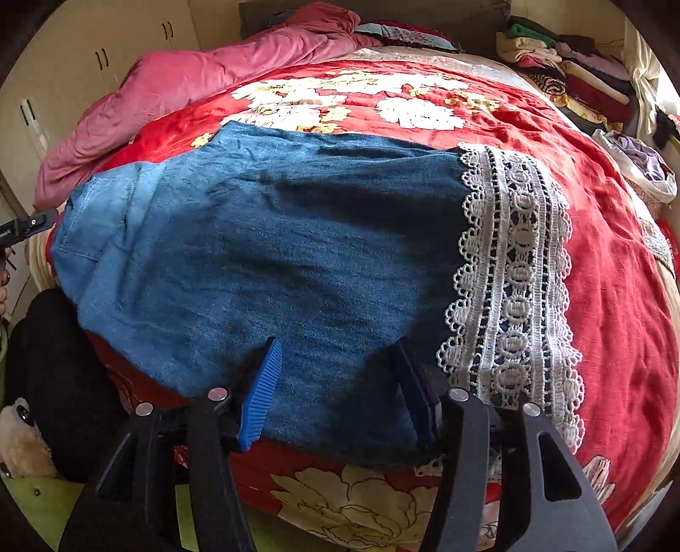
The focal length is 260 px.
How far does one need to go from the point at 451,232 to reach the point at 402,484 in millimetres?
122

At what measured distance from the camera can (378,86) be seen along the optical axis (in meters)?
0.31

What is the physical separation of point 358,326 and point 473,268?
0.206 ft

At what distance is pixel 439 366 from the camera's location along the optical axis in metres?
0.10

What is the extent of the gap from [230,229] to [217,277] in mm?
33

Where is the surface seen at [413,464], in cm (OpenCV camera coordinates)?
(3.1, 7.5, 8.3)

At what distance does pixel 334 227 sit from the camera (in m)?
0.14

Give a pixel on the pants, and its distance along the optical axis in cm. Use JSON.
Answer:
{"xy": [264, 255], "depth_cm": 14.0}

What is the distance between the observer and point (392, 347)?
0.11 meters

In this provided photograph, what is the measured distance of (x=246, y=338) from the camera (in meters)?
0.12

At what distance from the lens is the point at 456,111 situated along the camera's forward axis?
0.864 feet

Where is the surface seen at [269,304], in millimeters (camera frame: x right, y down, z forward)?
(-34, 12, 127)

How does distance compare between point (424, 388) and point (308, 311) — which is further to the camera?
point (308, 311)

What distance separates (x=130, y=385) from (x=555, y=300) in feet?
0.93

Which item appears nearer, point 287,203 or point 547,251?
point 547,251

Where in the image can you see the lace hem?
(514, 272)

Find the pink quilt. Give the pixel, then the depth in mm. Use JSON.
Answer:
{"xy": [204, 81], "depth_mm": 442}

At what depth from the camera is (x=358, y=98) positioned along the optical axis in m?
0.28

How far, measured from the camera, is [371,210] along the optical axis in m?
0.14

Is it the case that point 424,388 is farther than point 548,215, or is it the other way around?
point 548,215
